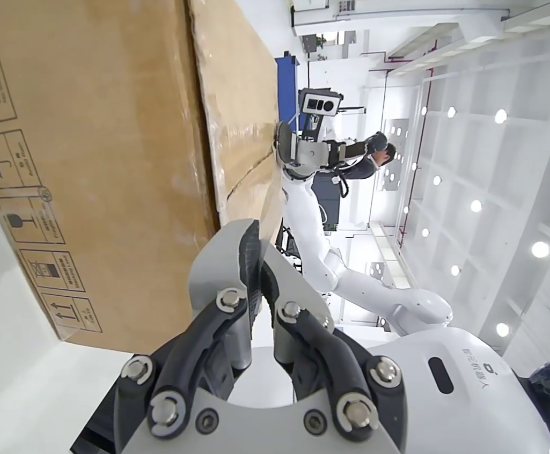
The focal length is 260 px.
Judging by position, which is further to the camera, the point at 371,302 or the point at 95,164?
the point at 371,302

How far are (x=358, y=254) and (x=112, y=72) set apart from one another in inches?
341.44

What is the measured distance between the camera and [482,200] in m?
5.88

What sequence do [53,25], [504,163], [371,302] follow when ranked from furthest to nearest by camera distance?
[504,163], [371,302], [53,25]

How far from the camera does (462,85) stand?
6.57 meters

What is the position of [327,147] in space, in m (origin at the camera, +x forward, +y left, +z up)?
(0.424, -0.084, 0.127)

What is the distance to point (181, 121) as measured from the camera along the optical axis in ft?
0.39

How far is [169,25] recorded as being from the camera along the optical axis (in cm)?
10.6

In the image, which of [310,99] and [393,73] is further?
[393,73]

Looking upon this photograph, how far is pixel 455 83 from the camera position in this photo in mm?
6844

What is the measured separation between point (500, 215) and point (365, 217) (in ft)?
11.76

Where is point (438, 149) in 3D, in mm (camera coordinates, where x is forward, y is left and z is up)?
(7337, -4510, 2130)

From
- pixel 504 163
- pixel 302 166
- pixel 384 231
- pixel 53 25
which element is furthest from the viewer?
pixel 384 231

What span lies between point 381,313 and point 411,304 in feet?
0.28

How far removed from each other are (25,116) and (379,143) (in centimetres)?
271.1

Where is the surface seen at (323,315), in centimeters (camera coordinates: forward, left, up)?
(9.0, -1.7, -3.1)

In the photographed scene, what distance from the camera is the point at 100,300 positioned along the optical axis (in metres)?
0.17

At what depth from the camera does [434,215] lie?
7.40 m

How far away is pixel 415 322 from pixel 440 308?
6.9cm

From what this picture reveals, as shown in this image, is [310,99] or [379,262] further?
[379,262]

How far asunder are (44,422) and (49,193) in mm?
194

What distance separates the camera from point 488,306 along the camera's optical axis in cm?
568.2

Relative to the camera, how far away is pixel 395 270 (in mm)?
8021
